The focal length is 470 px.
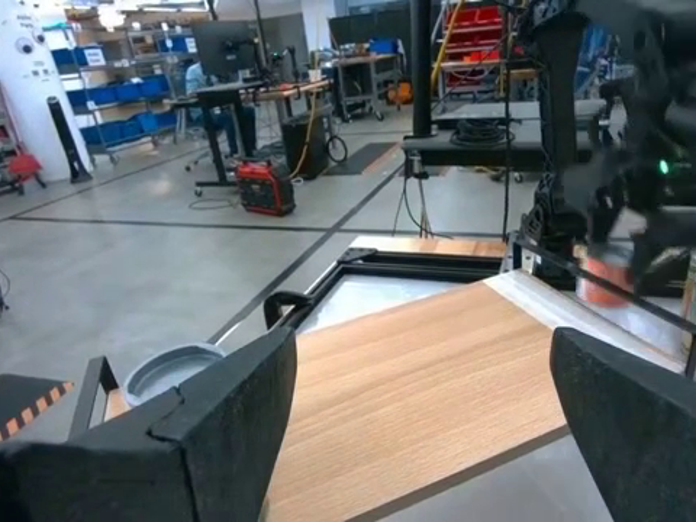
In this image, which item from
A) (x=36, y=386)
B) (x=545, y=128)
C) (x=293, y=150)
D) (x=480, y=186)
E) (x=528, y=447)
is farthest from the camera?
(x=293, y=150)

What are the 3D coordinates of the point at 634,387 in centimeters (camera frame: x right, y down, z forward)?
(4.7, 2.1, 7.3)

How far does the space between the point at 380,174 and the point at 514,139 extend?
3.50 meters

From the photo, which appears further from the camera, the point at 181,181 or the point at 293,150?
the point at 181,181

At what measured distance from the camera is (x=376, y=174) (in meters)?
4.53

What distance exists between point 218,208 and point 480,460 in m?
4.16

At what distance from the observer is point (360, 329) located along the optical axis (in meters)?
0.42

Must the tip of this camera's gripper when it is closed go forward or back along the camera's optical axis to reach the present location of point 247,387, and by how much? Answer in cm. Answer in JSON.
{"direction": "back", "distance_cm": 3.0}

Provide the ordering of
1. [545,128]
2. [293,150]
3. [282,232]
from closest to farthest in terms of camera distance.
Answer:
1. [545,128]
2. [282,232]
3. [293,150]

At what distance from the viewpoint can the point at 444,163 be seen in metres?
1.13

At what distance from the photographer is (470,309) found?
42.7cm

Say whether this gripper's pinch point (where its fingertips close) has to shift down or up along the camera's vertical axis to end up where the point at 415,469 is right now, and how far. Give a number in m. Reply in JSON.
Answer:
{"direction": "down", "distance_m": 0.105}

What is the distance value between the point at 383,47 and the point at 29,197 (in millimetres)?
4462

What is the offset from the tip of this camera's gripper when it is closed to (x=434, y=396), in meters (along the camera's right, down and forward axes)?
(0.044, 0.077, 0.223)

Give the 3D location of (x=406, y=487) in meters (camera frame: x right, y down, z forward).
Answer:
(0.034, 0.131, 0.267)

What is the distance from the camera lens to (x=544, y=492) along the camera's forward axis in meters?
0.41

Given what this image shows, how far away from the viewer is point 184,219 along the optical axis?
4.04 meters

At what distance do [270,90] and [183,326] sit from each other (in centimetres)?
263.6

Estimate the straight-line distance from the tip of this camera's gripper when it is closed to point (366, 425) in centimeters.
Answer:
22.6

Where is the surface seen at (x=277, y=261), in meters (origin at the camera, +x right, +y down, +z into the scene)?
(-0.447, 0.005, 3.065)

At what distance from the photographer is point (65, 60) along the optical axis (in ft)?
18.00

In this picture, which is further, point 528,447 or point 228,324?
point 228,324

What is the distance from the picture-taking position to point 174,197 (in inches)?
183.34

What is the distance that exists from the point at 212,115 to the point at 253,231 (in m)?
1.41

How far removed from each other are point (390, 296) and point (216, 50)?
3781 mm

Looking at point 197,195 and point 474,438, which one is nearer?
point 474,438

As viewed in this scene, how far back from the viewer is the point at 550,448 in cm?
45.0
